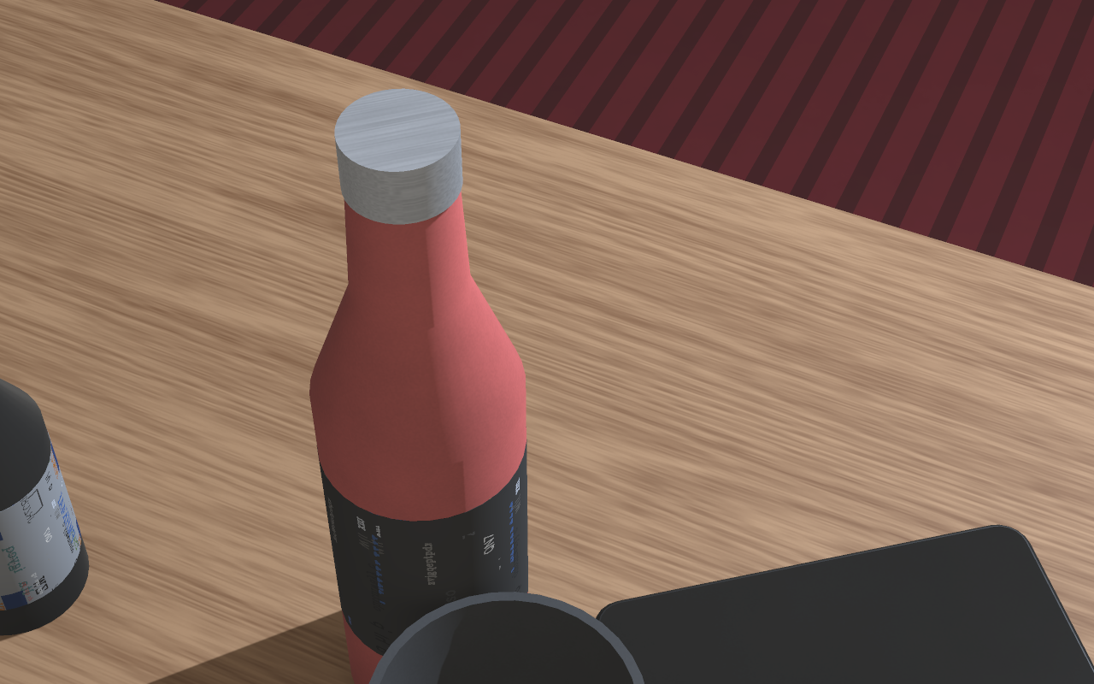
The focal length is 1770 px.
Q1. How far from the camera would you say the spot at (14, 111) is?
A1. The spot at (14, 111) sits about 77.9 cm away.

Q2. Can you estimate how far the spot at (957, 279) is from the bottle seen at (414, 388)?
A2. Roughly 32.3 cm in a straight line.

Q3. Taking depth into account, what's the distance between the spot at (508, 454) and the spot at (294, 303)?
A3. Approximately 23.6 cm.

Q4. How far apart, point to point, are the spot at (848, 594) and the spot at (480, 625)?
A4. Around 14.4 cm.

Q5. Can you tell me whether the bottle seen at (414, 388) or the spot at (957, 279) is closer to the camera?
A5. The bottle seen at (414, 388) is in front.

Q6. Let me know the depth of the spot at (294, 303).
A6. I'd estimate 70.2 cm.

Q7. closer one? the spot at (508, 454) / the spot at (537, 577)
A7. Pretty sure it's the spot at (508, 454).

